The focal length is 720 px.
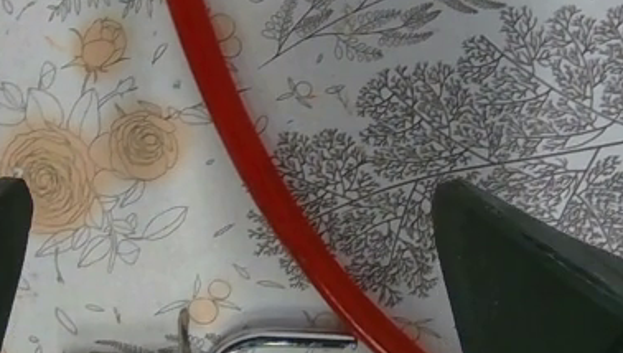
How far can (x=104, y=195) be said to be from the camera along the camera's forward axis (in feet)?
0.871

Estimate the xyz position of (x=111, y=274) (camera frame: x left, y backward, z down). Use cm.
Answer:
(7.8, -27.3, 3.8)

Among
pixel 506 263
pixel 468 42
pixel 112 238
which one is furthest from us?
pixel 112 238

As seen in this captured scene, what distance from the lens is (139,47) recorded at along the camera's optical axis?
0.252m

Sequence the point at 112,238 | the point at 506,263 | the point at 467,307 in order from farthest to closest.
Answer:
the point at 112,238
the point at 467,307
the point at 506,263

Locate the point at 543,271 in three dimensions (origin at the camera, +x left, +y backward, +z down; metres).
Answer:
(-0.031, -0.103, 0.013)

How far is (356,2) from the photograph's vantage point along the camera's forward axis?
0.806 feet

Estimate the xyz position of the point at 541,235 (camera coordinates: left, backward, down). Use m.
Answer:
(-0.035, -0.117, 0.009)

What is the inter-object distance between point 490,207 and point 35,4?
0.631ft

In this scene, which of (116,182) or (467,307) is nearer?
(467,307)

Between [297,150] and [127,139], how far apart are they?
63 millimetres

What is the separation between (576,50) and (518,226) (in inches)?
5.81

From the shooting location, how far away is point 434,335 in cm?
27.2

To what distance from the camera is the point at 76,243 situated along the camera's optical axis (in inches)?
10.65

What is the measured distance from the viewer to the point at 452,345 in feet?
0.893

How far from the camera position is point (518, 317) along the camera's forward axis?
113mm

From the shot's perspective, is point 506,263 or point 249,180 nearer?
point 506,263

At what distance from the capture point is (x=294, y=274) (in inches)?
10.59

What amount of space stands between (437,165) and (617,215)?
0.063 m

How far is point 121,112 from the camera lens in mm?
258

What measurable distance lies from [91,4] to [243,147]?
7.7 centimetres

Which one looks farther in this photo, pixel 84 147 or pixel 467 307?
pixel 84 147
